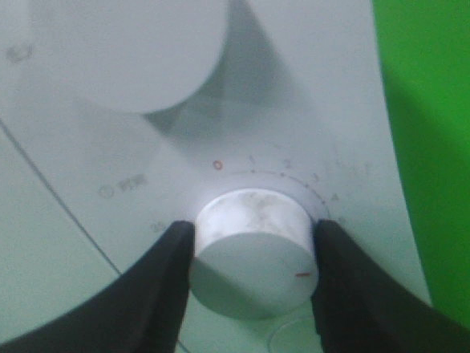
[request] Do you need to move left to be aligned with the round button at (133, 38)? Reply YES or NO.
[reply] YES.
